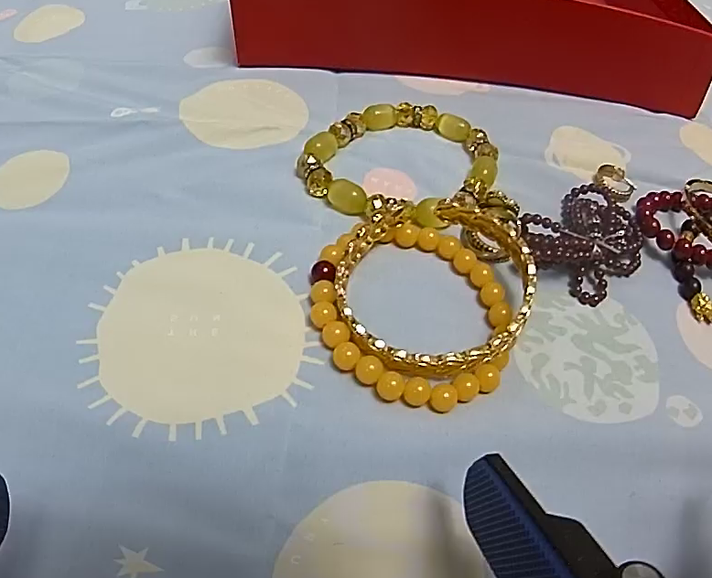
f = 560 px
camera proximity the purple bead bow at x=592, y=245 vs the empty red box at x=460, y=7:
the purple bead bow
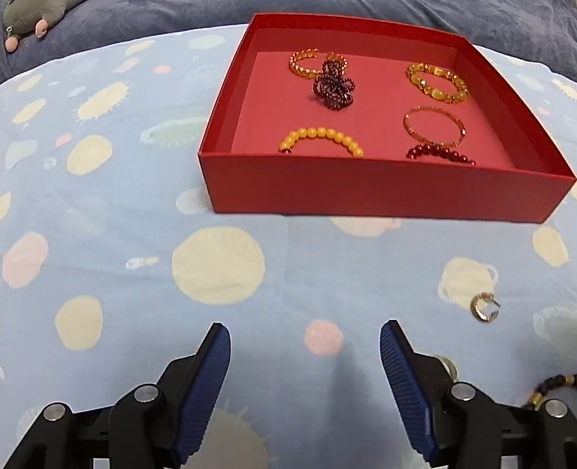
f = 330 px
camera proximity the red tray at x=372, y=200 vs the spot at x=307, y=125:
the red tray at x=372, y=200
